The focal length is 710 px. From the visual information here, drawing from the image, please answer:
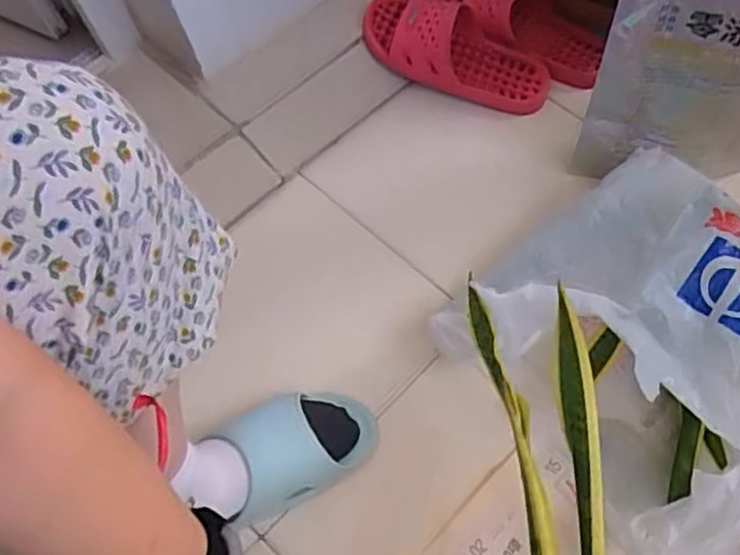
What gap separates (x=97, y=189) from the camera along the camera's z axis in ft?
1.129

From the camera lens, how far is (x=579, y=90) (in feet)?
2.898

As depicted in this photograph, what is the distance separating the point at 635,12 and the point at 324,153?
40.7cm

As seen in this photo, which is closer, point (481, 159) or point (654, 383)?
point (654, 383)

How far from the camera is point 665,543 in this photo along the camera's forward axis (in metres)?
0.532

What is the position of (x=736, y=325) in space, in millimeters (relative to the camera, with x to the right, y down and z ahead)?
(327, 43, 600)

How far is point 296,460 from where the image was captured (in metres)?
0.666

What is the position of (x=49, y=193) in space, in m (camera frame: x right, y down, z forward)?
(-0.140, -0.038, 0.332)

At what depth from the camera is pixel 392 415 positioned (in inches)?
28.22

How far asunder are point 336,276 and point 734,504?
463mm

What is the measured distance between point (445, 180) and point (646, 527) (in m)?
0.455

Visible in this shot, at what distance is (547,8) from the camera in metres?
0.892

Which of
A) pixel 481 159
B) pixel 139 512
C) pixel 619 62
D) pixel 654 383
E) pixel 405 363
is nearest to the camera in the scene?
pixel 139 512

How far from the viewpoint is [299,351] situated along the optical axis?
0.766 metres

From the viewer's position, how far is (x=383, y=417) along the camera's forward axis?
28.26 inches

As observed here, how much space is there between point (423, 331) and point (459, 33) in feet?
1.281

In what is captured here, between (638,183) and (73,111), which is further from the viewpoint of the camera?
(638,183)

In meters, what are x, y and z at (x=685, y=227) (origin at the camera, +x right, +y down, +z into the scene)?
(0.310, -0.049, 0.663)

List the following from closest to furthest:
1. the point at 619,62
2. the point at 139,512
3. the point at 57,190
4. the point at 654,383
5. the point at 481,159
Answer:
the point at 57,190, the point at 139,512, the point at 654,383, the point at 619,62, the point at 481,159

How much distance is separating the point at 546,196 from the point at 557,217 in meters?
0.094

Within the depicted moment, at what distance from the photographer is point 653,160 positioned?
0.713 metres

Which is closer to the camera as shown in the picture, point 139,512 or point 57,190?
point 57,190

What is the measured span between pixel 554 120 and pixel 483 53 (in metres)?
0.124
